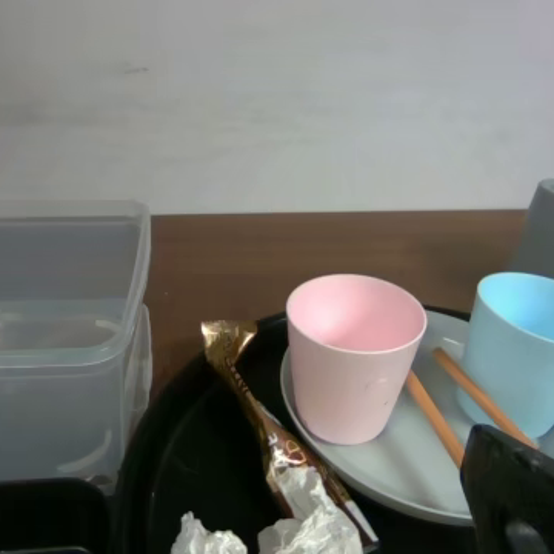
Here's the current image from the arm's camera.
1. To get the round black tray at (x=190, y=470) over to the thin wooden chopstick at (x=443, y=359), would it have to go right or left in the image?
Right
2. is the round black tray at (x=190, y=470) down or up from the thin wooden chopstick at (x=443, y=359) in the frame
Down
